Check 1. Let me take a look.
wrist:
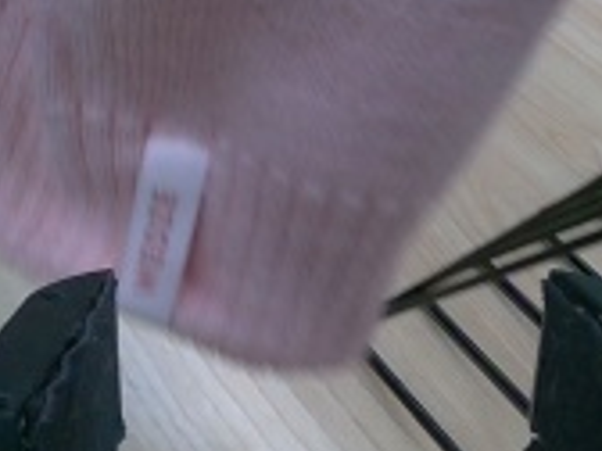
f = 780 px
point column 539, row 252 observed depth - 309 mm
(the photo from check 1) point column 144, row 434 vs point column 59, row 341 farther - Point column 144, row 434
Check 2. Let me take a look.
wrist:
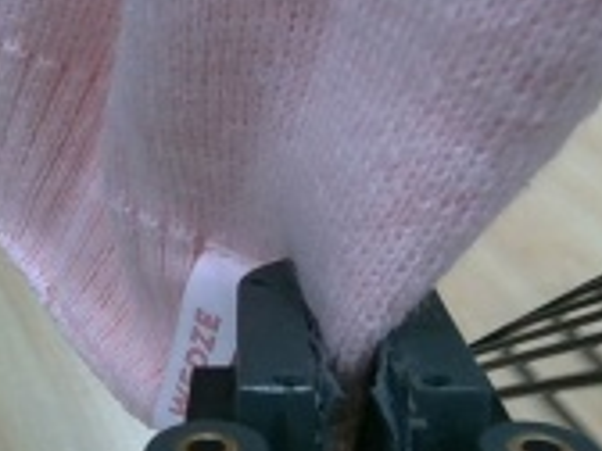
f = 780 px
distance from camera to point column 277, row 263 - 114 mm
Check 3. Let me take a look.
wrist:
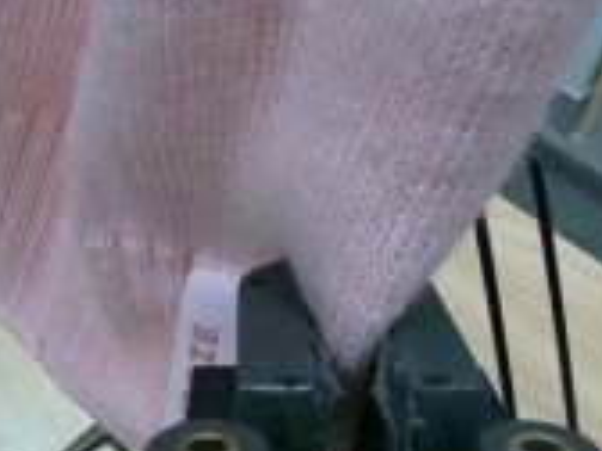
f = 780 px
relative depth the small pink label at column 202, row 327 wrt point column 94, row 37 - 28 mm
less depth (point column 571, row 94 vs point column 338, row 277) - Point column 338, row 277
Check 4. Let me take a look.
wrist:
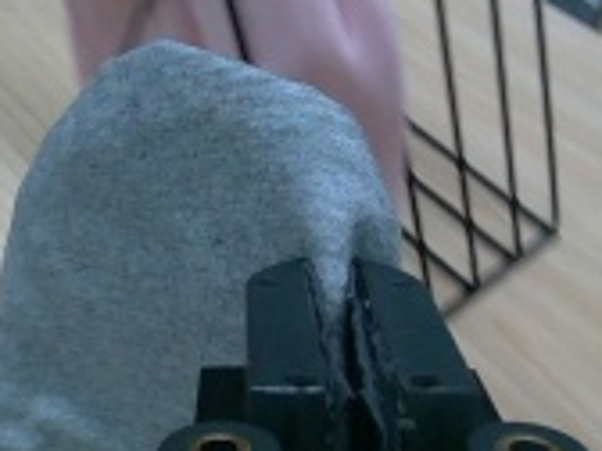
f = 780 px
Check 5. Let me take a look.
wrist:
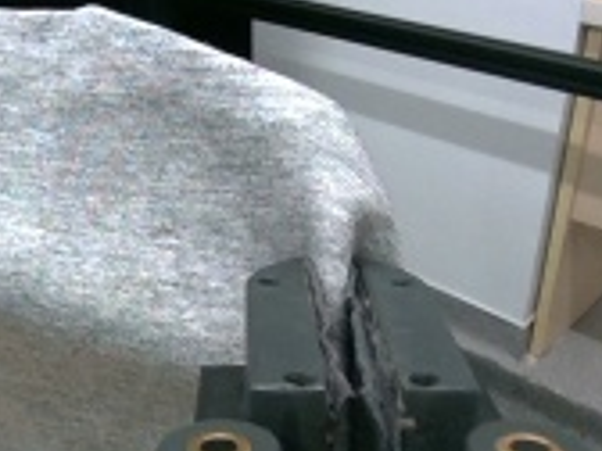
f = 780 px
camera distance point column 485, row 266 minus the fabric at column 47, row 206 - 1426 mm
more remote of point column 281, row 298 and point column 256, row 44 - Point column 256, row 44
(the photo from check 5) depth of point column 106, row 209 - 128 mm
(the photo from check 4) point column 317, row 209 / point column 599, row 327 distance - 293 mm
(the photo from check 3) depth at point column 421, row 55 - 76 mm
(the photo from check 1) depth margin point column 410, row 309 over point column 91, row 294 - 196 mm
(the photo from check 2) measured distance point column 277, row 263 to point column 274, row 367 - 34 mm
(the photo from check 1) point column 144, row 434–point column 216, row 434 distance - 23 mm
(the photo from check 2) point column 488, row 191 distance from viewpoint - 80 mm
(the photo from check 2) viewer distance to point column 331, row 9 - 86 mm
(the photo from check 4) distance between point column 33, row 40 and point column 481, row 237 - 293 mm
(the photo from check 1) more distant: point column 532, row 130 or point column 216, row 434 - Point column 532, row 130
